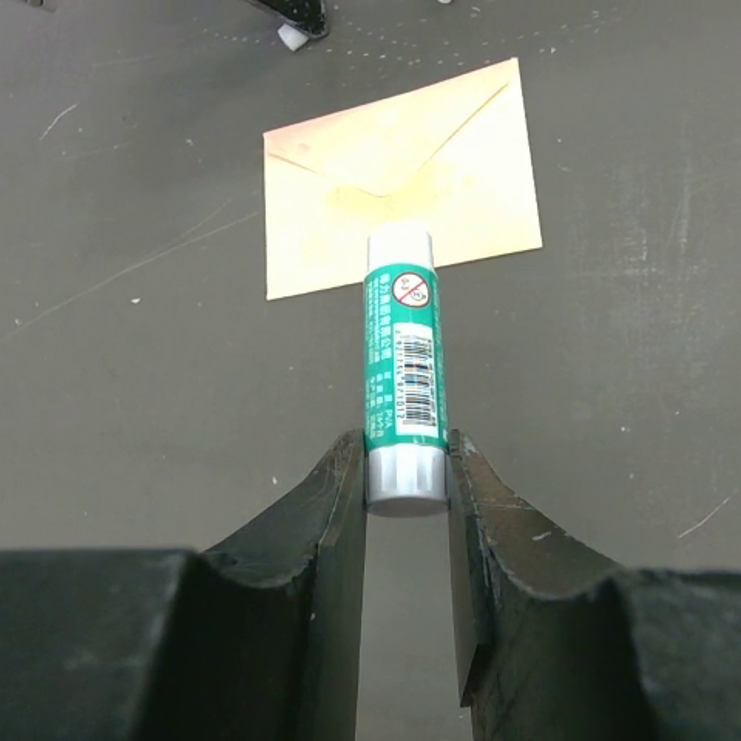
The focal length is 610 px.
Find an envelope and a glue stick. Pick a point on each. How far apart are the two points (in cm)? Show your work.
Envelope: at (436, 155), depth ~ 33.6 cm
Glue stick: at (405, 363), depth ~ 13.7 cm
Gap in the image plane ~ 12.0 cm
Depth gap = 33.6 - 13.7 = 19.9 cm
Distance = sqrt(gap in the image plane**2 + depth gap**2) = sqrt(12.0**2 + 19.9**2) = 23.2 cm
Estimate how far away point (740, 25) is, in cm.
29.6
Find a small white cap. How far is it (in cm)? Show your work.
Location: (399, 240)
Edges: (367, 246), (430, 245)
Span in the image = sqrt((430 - 367)**2 + (246 - 245)**2) = 63 px
Real span ~ 1.6 cm
Distance from the camera = focal length * real span / span in the image = 610 * 1.6 / 63 = 15.5 cm
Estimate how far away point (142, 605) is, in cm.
3.7
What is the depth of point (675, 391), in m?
0.27
